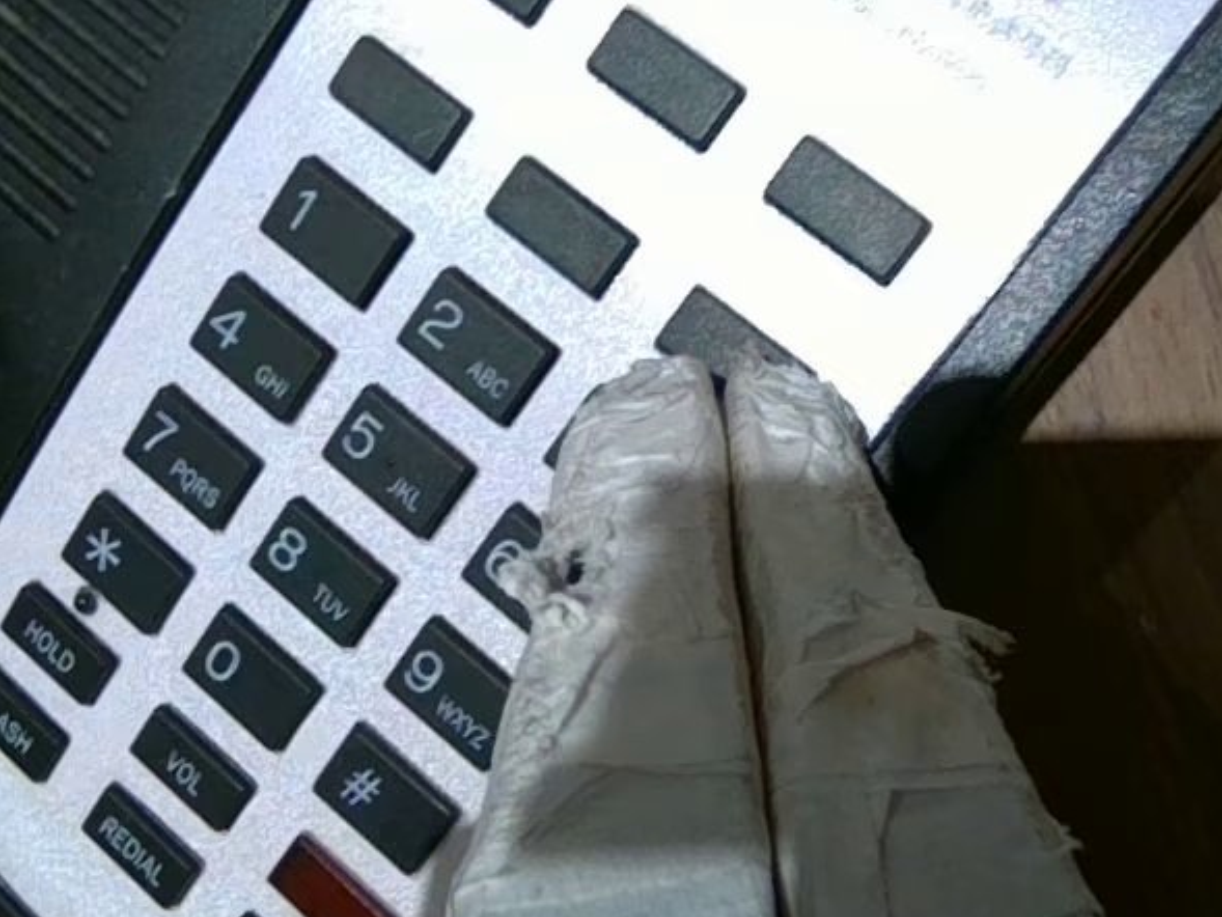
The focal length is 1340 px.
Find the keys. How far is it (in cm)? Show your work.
Pixel: (349, 459)
Edge pixels: (345, 419), (452, 505)
Apparent size = sqrt((452 - 345)**2 + (505 - 419)**2) = 137 px
True size ~ 1.5 cm
Distance = focal length * true size / apparent size = 1340 * 1.5 / 137 = 14.7 cm
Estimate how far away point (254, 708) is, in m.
0.15
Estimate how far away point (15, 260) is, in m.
0.16
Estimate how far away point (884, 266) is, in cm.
13.0
